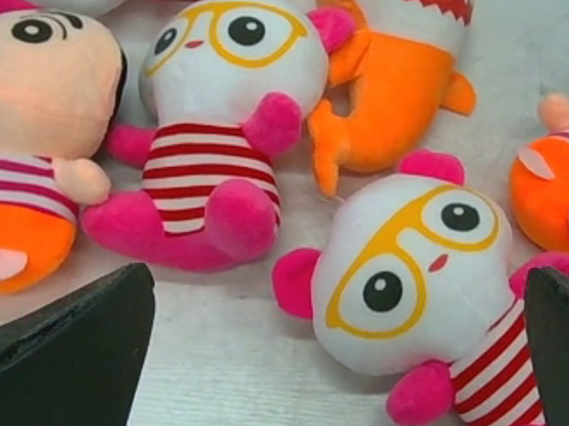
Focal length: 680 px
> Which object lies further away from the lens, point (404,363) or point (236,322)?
point (236,322)
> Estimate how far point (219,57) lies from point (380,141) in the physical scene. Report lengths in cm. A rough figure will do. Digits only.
11
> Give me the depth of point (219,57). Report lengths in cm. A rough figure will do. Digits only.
40
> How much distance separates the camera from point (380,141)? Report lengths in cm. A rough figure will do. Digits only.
43
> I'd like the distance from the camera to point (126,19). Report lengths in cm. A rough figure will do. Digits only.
52
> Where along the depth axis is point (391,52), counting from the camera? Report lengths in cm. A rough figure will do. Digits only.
44
